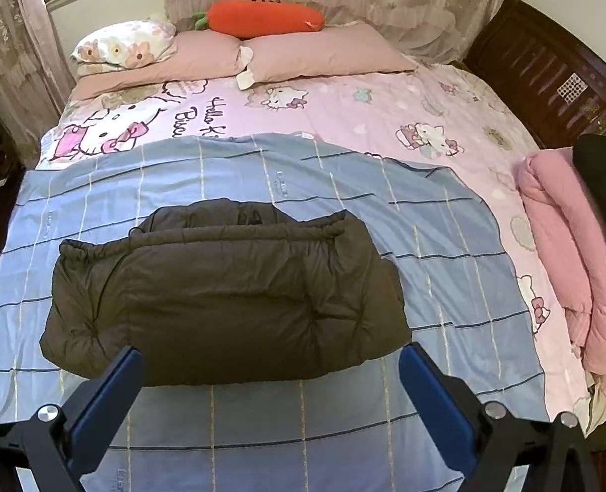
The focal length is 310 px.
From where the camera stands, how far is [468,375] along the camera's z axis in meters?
0.498

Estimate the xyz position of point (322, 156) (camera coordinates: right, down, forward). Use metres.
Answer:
(0.050, -0.221, 0.736)

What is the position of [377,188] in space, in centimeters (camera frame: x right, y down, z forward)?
(17.4, -13.4, 69.6)

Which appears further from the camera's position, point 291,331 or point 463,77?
point 463,77

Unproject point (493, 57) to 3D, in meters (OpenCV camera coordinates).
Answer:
(0.982, -0.951, 1.101)

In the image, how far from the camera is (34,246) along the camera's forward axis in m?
0.531

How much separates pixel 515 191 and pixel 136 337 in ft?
3.408

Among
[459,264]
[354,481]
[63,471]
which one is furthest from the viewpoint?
[459,264]

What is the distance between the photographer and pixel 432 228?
65.9 cm

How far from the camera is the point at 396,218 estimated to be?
65.6 cm

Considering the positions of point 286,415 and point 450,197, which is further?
point 450,197

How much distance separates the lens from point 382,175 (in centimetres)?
71.9

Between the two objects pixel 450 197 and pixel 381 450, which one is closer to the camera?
pixel 381 450

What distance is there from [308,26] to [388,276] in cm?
107.7

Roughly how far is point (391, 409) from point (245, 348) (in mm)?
279

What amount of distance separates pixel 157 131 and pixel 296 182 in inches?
16.86

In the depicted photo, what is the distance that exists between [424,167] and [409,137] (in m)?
0.132

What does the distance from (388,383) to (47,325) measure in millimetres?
598

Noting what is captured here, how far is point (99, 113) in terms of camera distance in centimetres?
79.0

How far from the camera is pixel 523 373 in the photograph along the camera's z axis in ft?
1.657

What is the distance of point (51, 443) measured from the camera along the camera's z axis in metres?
0.041

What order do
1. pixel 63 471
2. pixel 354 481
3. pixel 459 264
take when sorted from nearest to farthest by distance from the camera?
pixel 63 471 → pixel 354 481 → pixel 459 264

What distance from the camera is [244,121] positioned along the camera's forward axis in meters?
0.796
